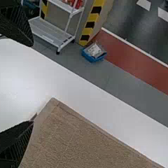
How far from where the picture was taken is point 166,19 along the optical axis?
5798 millimetres

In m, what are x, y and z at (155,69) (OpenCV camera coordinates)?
(1.166, -0.233, 2.387)

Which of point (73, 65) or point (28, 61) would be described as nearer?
point (28, 61)

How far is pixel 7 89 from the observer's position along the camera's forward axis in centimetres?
28.8

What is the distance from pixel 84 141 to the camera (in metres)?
0.26

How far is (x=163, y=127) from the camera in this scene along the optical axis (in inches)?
14.13

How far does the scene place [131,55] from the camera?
95.44 inches

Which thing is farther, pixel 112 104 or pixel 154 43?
pixel 154 43

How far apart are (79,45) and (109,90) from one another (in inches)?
31.76

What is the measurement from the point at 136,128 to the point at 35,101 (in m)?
0.22

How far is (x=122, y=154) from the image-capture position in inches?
10.39

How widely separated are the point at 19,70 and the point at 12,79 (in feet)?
0.10

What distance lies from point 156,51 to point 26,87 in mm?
3178

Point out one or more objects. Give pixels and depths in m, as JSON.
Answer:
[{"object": "towel", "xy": [80, 143], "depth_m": 0.254}]

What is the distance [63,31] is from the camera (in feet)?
6.57

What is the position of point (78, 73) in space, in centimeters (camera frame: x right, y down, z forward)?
(-5.4, -11.8, 166.1)

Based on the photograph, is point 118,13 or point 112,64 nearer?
point 112,64

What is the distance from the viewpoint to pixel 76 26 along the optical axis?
188.9 centimetres
